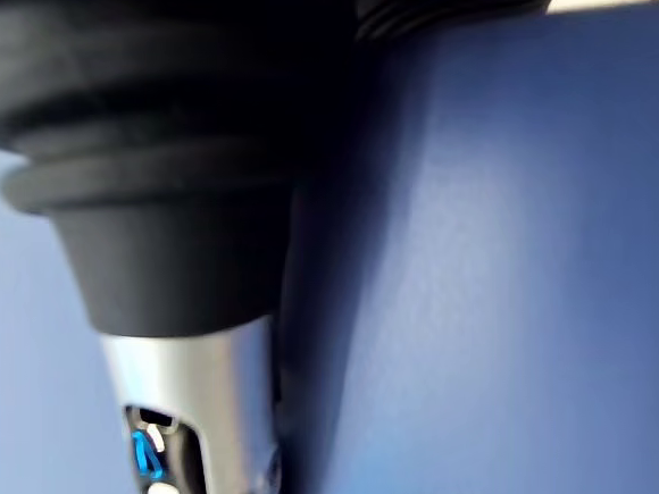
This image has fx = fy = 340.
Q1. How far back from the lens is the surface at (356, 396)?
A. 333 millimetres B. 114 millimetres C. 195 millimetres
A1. B

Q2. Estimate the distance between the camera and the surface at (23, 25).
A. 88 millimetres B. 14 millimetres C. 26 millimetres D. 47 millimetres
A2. A

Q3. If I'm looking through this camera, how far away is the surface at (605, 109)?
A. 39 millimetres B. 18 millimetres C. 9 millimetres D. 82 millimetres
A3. D

